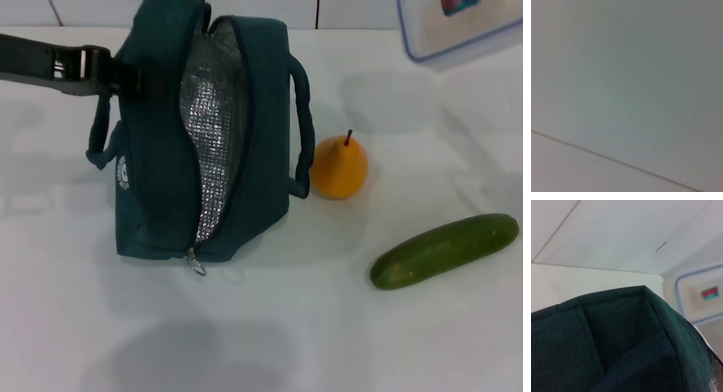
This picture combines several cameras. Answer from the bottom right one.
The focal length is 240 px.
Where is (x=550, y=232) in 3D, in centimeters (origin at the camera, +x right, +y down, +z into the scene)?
(-13.1, -11.0, 41.8)

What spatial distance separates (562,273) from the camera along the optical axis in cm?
51.2

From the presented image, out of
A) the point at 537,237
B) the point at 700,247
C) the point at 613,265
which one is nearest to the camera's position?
the point at 537,237

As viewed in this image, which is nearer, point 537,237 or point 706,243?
point 537,237

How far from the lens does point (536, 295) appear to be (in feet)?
1.379

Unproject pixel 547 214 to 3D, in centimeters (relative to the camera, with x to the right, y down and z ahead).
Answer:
(-12.4, -12.7, 37.8)

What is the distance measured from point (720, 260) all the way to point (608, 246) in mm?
755

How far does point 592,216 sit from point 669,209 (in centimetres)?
19.7

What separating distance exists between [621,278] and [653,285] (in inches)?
6.96

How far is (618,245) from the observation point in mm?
575

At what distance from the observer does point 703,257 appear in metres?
0.993

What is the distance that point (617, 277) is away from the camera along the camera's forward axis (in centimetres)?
68.0

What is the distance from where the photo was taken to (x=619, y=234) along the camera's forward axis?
0.534m

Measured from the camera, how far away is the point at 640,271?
31.58 inches

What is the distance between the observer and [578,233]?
462mm

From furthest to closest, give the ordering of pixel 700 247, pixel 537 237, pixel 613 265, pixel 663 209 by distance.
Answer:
pixel 700 247 > pixel 613 265 > pixel 663 209 > pixel 537 237

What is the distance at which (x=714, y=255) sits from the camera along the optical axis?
3.423ft

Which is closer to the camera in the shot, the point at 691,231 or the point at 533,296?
the point at 533,296

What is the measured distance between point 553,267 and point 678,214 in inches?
12.49

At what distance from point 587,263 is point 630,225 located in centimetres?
13.5

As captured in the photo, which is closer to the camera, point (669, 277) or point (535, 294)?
point (535, 294)

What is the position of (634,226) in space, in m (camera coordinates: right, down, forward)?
(0.017, -0.153, 0.539)

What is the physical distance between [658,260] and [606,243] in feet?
0.955
